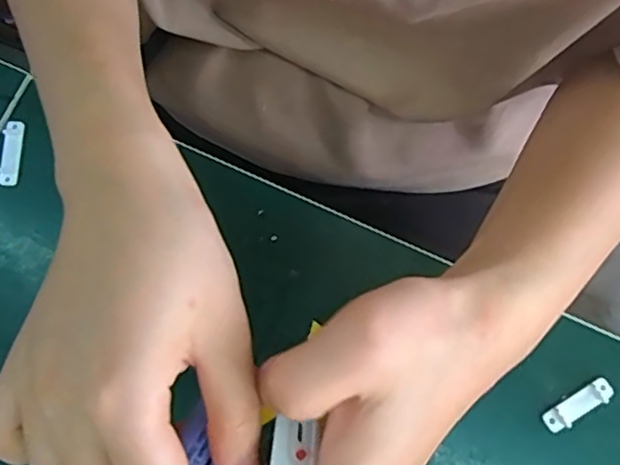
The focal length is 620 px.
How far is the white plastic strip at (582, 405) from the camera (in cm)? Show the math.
Edge pixels: (545, 427), (610, 385)
Real size ≈ 3.8 cm
Apparent size = √((610 - 545)² + (427 - 385)²) = 77 px
Distance = focal length · real size / apparent size = 620 · 3.8 / 77 = 30.6 cm
